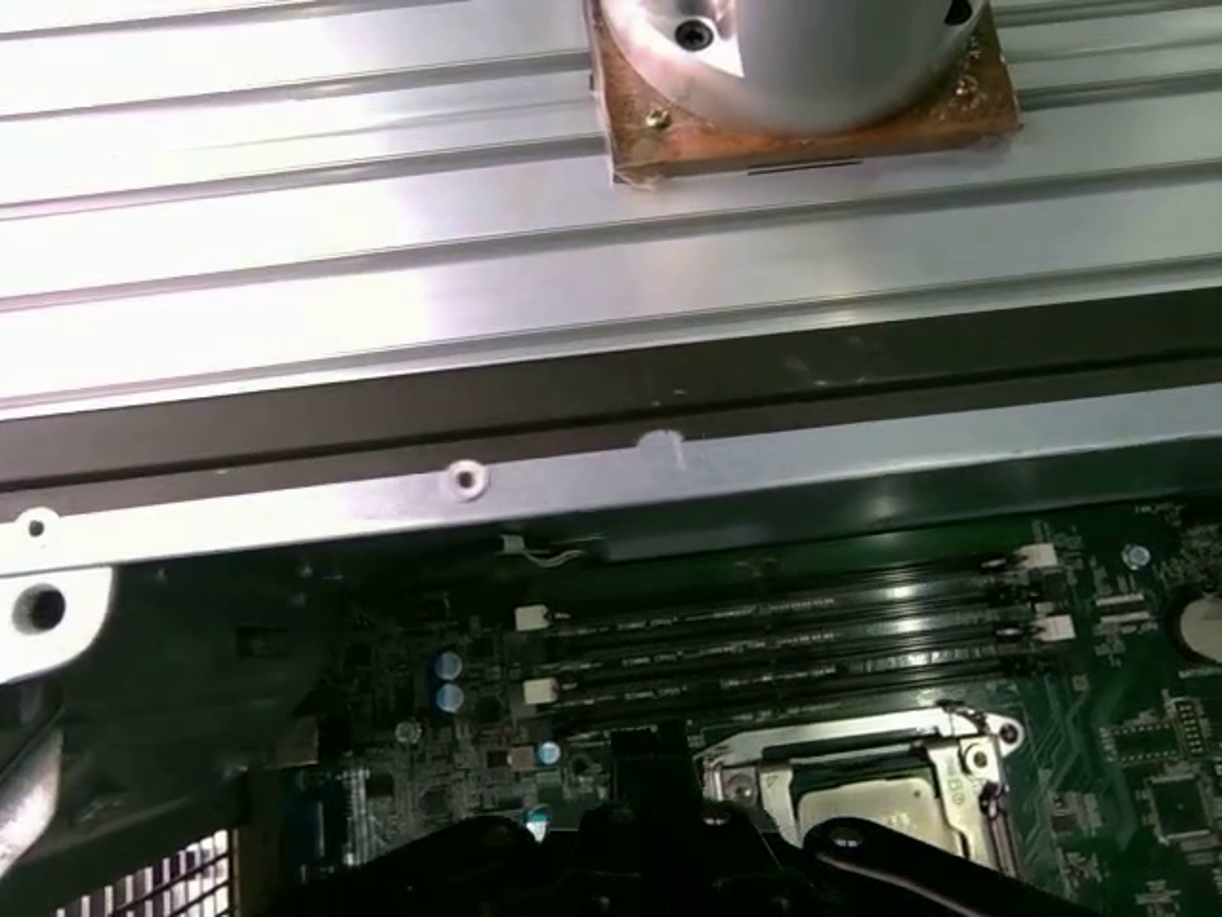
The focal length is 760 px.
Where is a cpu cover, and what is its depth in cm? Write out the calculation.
Location: (839, 734)
Opposite edges: (704, 748), (1007, 792)
Apparent size = √((1007 - 704)² + (792 - 748)²) = 306 px
Actual size ≈ 8.6 cm
Depth = focal length × actual size / apparent size = 760 × 8.6 / 306 = 21.4 cm
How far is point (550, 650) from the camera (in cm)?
21.4
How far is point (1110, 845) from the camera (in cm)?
21.5
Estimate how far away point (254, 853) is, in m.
0.189
